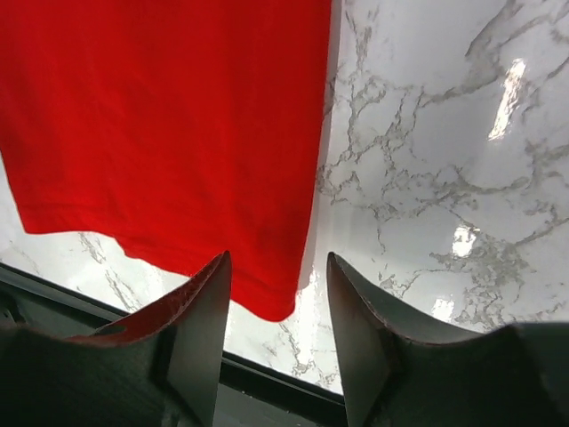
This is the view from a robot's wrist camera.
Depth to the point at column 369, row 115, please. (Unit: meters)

0.130 m.

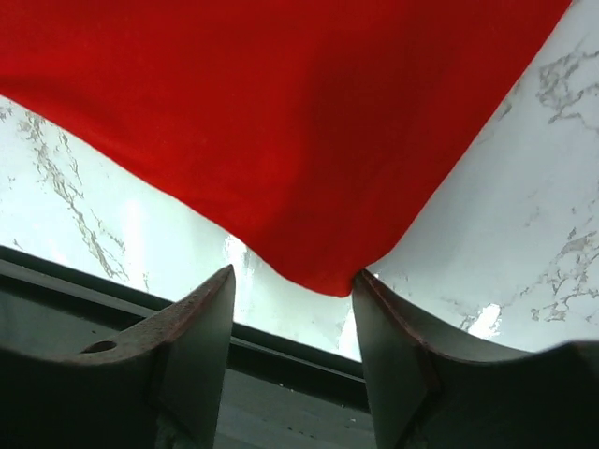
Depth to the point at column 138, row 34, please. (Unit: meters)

0.117 m.

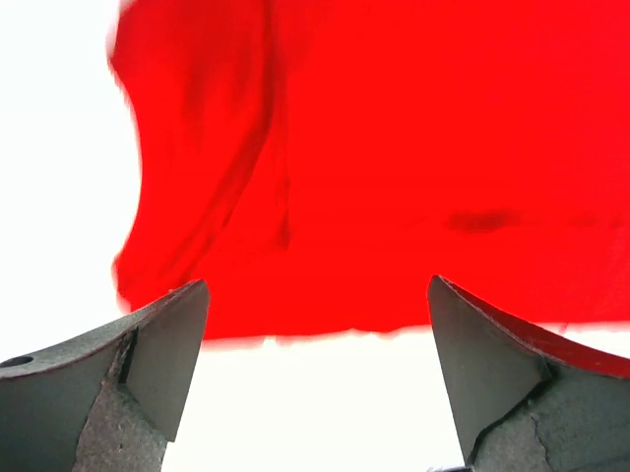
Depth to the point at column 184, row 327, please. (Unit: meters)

0.122 m.

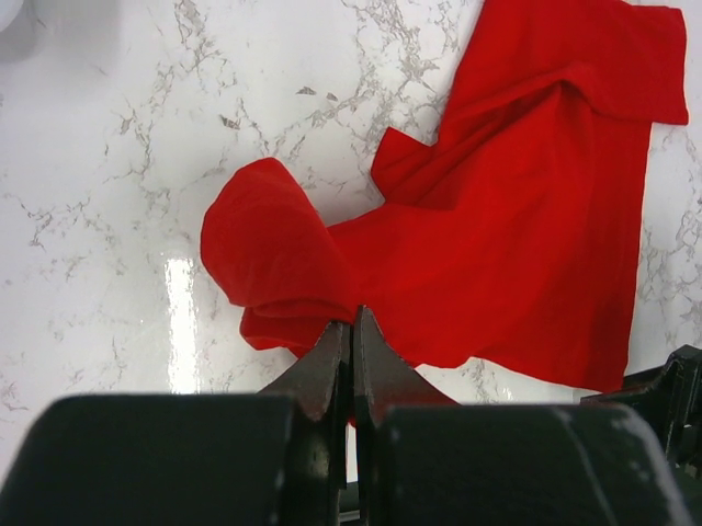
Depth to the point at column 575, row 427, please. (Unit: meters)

0.032 m.

